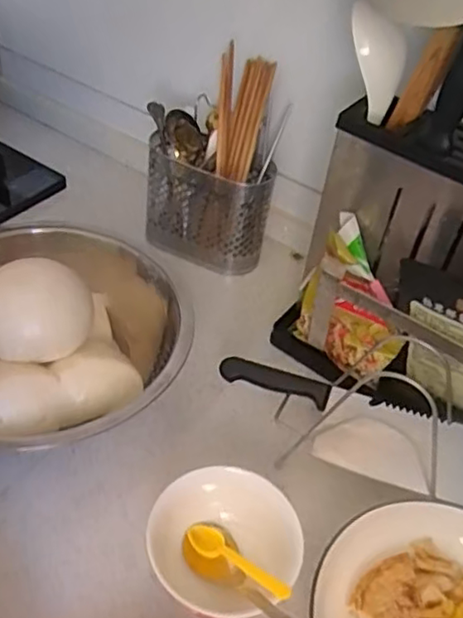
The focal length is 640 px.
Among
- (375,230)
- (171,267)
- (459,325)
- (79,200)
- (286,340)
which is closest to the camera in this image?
(459,325)

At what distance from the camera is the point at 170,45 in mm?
1044

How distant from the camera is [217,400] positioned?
0.64m

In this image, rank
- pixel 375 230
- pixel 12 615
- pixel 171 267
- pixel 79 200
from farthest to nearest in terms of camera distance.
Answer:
pixel 79 200
pixel 171 267
pixel 375 230
pixel 12 615

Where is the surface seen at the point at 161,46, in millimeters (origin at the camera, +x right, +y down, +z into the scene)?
(-115, -434, 1032)

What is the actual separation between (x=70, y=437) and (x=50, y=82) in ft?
2.17

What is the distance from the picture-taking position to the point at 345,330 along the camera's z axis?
644 mm

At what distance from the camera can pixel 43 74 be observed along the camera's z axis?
0.99 m

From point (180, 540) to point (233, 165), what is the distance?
42.5cm

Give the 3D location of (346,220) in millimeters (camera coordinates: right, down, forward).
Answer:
(109, -84, 602)

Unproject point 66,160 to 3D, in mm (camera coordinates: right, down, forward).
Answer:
(-255, -231, 975)

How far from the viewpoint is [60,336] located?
21.76 inches

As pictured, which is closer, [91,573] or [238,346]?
[91,573]

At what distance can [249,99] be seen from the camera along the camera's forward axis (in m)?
0.73

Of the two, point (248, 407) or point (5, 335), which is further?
point (248, 407)

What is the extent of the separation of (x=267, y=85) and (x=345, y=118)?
196 mm

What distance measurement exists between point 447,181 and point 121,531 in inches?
15.82

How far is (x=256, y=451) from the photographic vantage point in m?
0.61

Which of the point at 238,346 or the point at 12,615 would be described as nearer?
the point at 12,615

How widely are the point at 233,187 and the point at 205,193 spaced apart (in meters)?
0.04

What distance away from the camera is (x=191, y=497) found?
523mm

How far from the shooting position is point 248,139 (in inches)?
29.03

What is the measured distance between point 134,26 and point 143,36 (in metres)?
0.04
